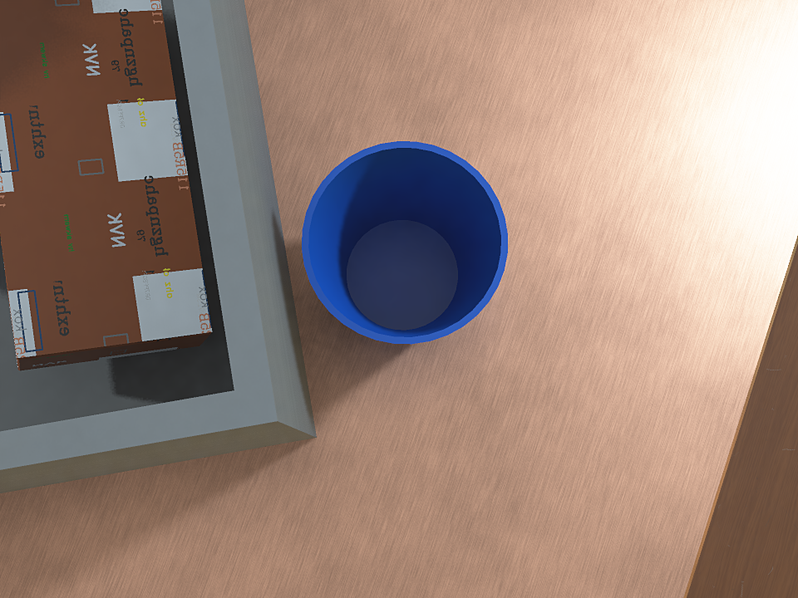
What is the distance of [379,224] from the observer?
61.8cm

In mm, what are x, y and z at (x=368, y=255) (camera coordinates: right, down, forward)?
(-16, -22, 615)

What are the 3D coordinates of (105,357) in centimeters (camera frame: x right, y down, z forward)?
(-14.4, 2.9, 58.8)

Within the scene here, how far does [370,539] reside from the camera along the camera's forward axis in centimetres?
60.0

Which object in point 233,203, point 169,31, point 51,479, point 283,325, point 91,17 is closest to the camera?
point 233,203

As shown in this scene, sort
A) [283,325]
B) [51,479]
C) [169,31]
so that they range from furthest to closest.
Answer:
[169,31] > [51,479] > [283,325]

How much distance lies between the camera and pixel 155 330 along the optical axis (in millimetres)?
563

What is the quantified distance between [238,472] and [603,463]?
184 mm

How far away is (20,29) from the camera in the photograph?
0.570 metres

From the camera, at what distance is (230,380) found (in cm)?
60.7

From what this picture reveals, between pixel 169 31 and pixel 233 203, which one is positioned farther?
pixel 169 31

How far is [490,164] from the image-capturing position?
627 mm

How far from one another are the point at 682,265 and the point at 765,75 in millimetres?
112

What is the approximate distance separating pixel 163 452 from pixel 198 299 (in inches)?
4.77

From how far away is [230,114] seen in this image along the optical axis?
1.359ft

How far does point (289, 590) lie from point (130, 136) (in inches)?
9.27

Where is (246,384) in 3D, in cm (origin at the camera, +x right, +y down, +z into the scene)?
(-4.9, 2.8, 39.0)

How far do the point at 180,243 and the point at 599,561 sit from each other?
0.849ft

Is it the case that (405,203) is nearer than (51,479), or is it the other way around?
(51,479)

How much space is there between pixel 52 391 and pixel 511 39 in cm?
29.9

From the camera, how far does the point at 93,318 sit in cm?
55.5

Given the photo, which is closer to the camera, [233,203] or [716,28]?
[233,203]

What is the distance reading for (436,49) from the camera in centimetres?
63.5
